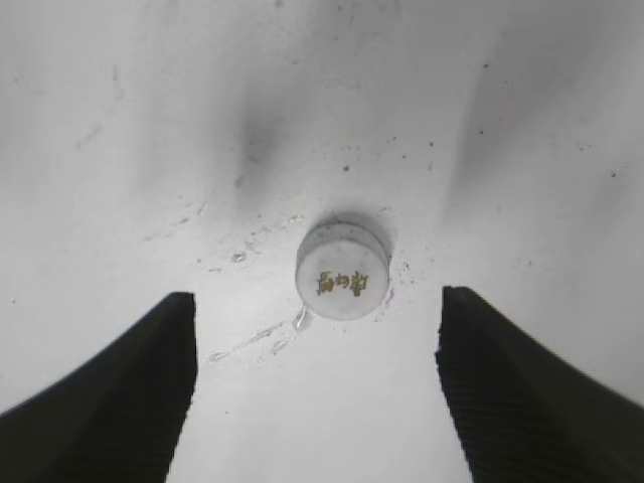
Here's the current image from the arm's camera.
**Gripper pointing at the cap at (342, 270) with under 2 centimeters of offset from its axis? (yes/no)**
yes

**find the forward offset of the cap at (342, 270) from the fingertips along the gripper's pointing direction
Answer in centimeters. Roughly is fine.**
3

